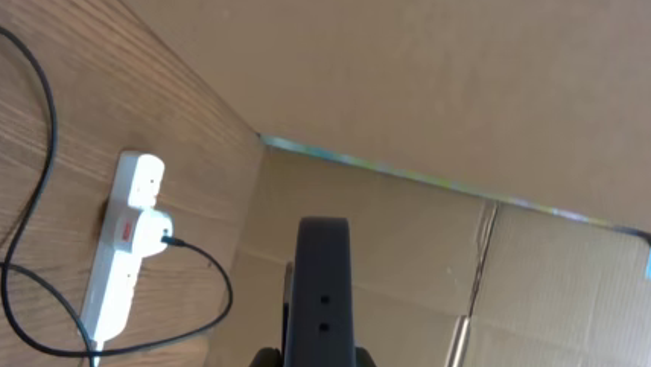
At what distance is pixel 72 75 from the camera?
42.0cm

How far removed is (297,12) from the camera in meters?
0.405

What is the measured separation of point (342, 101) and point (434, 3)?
25.4 cm

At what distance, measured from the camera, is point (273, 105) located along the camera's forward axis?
2.277 feet

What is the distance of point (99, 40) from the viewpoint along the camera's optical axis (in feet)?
1.455

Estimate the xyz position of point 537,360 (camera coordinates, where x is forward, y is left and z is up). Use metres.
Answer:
(0.836, -0.355, -0.297)

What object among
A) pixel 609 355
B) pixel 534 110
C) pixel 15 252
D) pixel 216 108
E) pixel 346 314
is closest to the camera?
pixel 346 314

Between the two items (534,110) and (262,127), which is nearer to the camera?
(534,110)

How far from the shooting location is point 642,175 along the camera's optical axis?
0.564 m

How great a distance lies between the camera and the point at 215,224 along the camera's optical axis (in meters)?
0.816

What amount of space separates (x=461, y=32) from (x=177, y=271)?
52.4cm

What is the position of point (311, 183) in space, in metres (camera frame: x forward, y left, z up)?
(0.952, 0.030, -0.001)

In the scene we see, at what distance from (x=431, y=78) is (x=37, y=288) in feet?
1.342

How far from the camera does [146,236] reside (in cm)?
50.2

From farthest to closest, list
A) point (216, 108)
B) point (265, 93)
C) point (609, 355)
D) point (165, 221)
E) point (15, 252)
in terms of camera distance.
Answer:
point (609, 355), point (216, 108), point (265, 93), point (165, 221), point (15, 252)

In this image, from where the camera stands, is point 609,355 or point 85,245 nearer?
point 85,245

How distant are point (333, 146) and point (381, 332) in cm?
34.2

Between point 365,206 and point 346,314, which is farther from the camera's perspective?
point 365,206

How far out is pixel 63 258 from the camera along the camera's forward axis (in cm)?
45.9

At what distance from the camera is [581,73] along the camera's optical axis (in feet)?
1.259

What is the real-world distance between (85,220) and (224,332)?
0.509 m

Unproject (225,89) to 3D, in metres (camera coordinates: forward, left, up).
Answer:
(0.673, 0.137, 0.128)

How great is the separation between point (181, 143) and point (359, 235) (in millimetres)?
403
